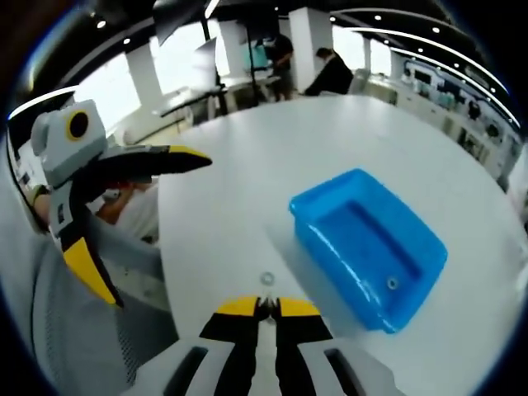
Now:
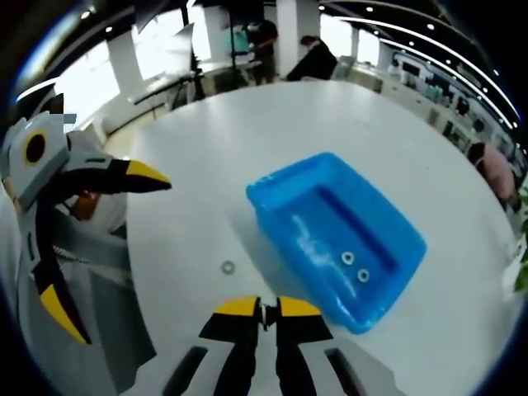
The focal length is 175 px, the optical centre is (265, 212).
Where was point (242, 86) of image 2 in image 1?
[262, 102]
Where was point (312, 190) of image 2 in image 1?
[345, 205]
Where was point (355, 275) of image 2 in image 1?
[385, 283]
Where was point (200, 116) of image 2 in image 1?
[225, 132]
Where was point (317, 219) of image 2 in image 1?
[350, 233]
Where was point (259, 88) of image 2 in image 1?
[281, 104]
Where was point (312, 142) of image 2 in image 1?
[339, 158]
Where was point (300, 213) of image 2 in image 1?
[335, 226]
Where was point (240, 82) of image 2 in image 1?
[260, 97]
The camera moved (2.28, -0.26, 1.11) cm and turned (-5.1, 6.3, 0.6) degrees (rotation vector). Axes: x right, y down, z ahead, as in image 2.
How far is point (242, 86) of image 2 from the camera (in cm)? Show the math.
Same point in image 1: (262, 102)
Lens distortion: too large to triangulate
Depth: about 179.2 cm
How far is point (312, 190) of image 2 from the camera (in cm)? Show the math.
Same point in image 1: (345, 205)
Lens distortion: too large to triangulate
Depth: about 23.1 cm
